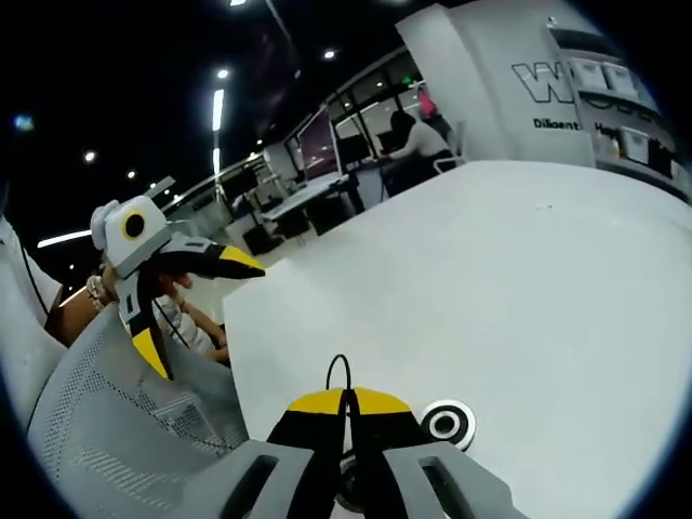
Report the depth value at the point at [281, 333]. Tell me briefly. Its depth is about 295 millimetres.
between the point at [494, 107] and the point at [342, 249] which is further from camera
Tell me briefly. The point at [494, 107] is more distant.
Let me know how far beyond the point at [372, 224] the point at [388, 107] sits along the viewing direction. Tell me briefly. I'd say 2428 millimetres.
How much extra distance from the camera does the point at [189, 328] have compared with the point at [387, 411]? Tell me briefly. About 611 millimetres further away.
